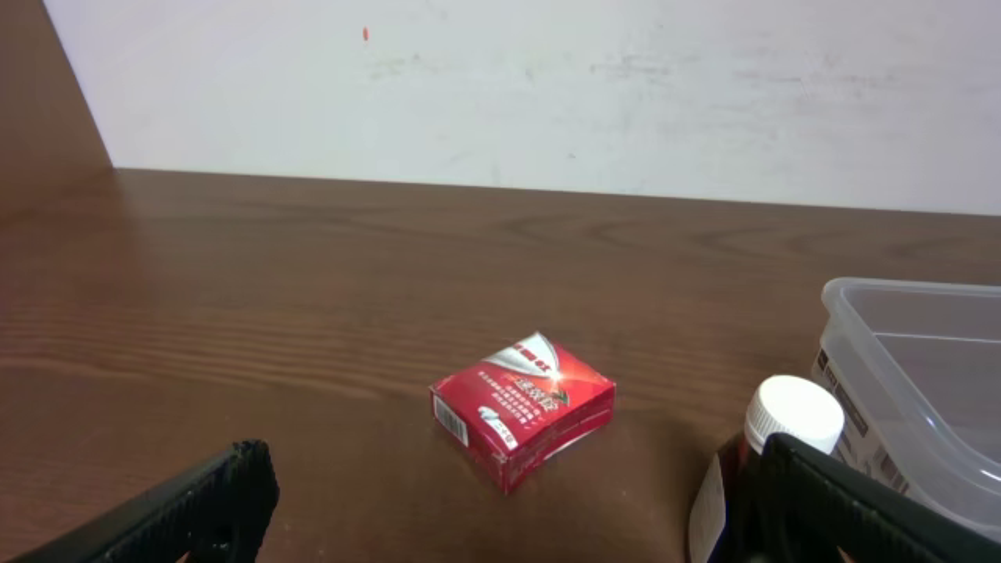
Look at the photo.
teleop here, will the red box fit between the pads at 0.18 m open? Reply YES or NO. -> YES
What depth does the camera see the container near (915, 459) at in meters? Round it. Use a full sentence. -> The range from the camera to the container near (915, 459) is 0.22 m.
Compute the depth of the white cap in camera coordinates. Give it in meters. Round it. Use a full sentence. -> In this image, the depth of the white cap is roughly 0.18 m.
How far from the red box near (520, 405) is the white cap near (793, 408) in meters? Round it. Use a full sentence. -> The estimated distance from the red box near (520, 405) to the white cap near (793, 408) is 0.14 m.
